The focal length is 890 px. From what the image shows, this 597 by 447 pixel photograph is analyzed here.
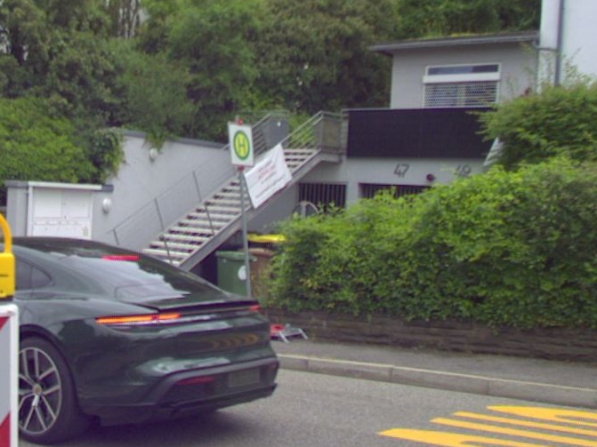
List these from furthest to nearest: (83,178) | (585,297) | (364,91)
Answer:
(364,91) → (83,178) → (585,297)

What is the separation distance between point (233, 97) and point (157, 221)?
430 cm

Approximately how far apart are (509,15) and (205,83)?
771 inches

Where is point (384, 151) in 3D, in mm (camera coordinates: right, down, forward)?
(1941, -1687, 22252)

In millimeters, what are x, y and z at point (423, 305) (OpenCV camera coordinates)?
(1452, 965, 11551)

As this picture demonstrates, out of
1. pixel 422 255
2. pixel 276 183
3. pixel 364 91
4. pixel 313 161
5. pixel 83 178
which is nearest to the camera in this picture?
pixel 422 255

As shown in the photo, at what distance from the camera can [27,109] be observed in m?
18.7

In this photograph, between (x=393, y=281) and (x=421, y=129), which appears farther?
(x=421, y=129)

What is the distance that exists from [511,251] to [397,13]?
18.2 meters

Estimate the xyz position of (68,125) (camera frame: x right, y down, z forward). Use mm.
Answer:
(-5074, -2139, 19332)

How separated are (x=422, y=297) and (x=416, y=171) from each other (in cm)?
1043

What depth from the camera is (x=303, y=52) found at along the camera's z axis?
25.5 m

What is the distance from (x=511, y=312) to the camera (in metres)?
11.0

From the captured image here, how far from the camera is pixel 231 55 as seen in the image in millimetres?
22973

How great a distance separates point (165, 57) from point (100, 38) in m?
2.60

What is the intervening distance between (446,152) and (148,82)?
6.97 metres

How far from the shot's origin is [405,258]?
11570 millimetres

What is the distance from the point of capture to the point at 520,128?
1702cm

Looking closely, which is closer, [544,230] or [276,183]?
[544,230]

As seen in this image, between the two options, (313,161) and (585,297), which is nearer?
(585,297)

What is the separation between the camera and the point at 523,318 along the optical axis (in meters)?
10.9

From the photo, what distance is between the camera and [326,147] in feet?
72.9

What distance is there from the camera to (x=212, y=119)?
23.4m
